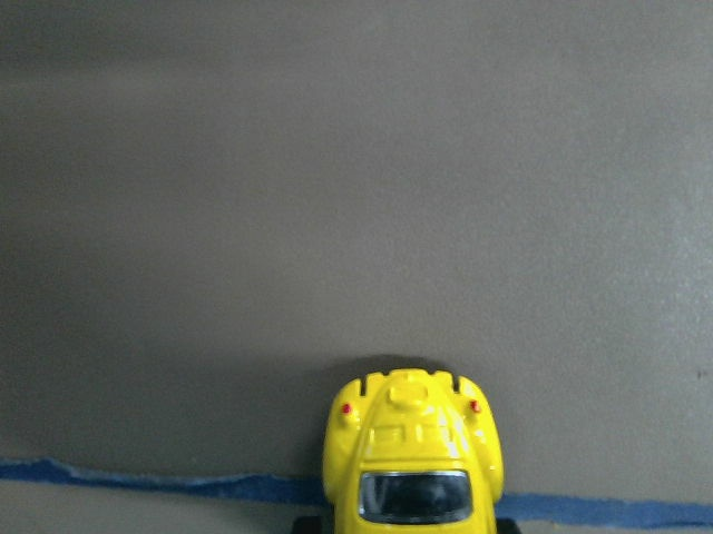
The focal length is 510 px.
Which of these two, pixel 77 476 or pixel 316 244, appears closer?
pixel 316 244

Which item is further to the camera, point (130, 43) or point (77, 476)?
point (77, 476)

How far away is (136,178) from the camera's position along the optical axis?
0.493 feet

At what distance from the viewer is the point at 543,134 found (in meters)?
0.14

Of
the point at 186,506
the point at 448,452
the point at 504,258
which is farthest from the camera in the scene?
the point at 186,506

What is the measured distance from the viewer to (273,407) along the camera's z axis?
0.527ft

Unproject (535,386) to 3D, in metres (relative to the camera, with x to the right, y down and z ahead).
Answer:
(0.053, 0.036, 0.153)

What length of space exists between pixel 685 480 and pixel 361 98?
0.15 m

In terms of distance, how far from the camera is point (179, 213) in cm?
15.1

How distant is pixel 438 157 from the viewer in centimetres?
14.3

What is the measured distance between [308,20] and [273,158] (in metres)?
0.04

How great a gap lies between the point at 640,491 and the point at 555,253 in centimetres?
8.0

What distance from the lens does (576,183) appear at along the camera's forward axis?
0.14 m

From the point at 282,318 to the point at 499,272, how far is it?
6.5 centimetres

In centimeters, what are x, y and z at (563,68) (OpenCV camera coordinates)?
(5.5, -5.2, 13.6)

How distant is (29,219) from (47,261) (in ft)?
0.04

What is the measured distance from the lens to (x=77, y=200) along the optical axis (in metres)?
0.15

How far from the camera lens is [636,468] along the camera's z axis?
0.16 metres

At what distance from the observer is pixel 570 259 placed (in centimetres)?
14.6

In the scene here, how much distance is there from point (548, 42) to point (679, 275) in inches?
2.92

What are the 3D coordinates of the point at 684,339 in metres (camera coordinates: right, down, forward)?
(0.095, 0.022, 0.148)

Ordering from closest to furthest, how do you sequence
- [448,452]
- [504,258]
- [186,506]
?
[448,452] < [504,258] < [186,506]

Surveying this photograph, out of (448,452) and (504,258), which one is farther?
(504,258)
